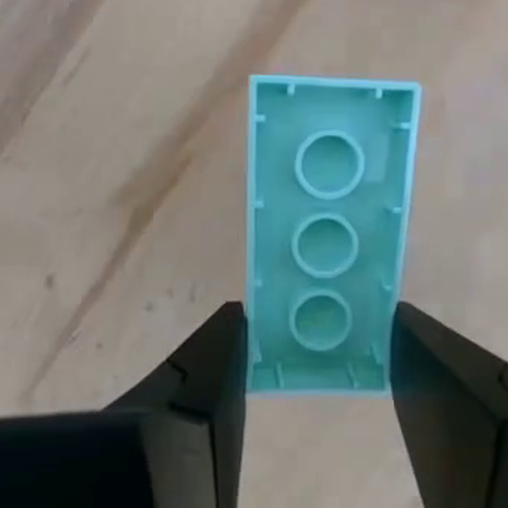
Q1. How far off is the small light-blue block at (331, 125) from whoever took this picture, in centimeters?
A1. 9.2 cm

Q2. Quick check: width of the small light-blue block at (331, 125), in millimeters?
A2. 31 mm

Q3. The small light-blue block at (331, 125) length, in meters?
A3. 0.062 m

